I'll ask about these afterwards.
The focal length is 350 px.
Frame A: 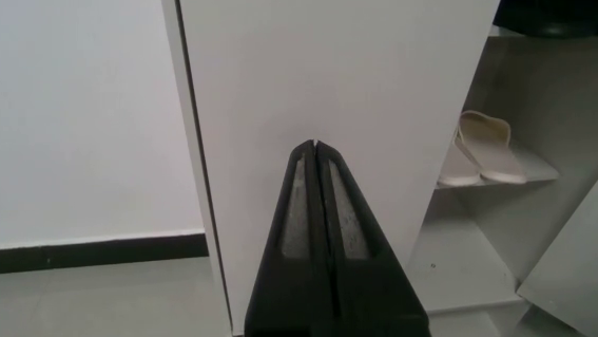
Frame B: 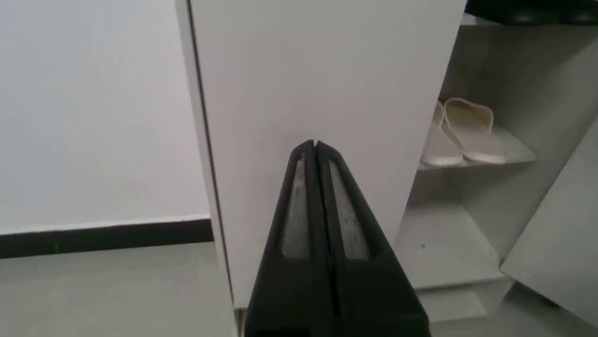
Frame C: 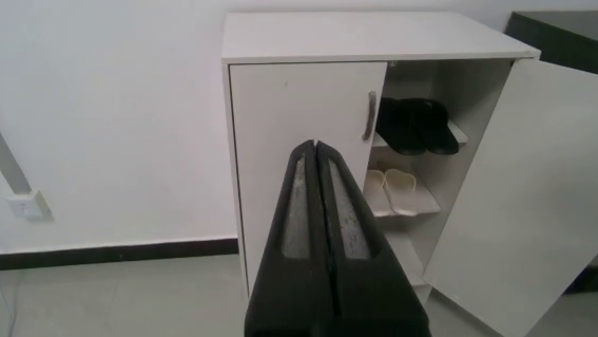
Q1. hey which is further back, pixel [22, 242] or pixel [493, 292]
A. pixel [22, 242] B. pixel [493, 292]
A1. A

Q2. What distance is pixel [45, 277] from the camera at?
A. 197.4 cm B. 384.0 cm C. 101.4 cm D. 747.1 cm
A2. C

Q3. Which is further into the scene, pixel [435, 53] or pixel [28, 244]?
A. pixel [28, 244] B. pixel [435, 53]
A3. A

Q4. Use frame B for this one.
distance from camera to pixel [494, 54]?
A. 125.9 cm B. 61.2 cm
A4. B

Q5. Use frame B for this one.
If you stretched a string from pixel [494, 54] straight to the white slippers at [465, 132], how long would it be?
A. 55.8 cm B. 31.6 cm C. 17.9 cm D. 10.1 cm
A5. C

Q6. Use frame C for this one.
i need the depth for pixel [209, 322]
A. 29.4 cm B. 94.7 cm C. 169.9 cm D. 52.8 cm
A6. B

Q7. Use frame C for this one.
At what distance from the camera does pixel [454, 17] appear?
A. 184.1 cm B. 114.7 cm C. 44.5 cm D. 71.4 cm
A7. D

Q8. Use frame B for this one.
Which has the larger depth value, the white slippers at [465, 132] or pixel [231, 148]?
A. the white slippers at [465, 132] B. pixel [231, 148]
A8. A

